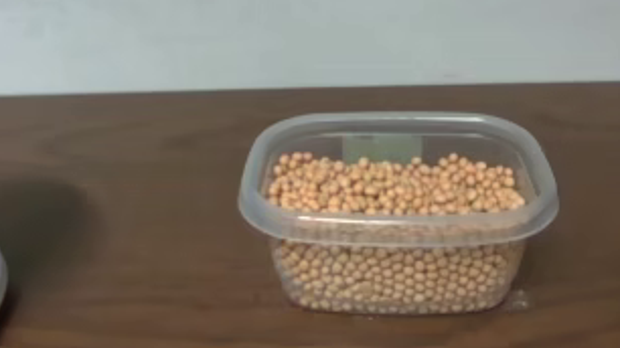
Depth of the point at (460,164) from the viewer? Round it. 38 cm
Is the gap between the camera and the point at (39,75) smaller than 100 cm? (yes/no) yes
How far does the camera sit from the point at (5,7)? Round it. 59 cm
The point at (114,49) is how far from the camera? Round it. 61 cm
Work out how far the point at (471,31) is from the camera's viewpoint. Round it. 59 cm
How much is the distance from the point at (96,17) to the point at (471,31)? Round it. 33 cm
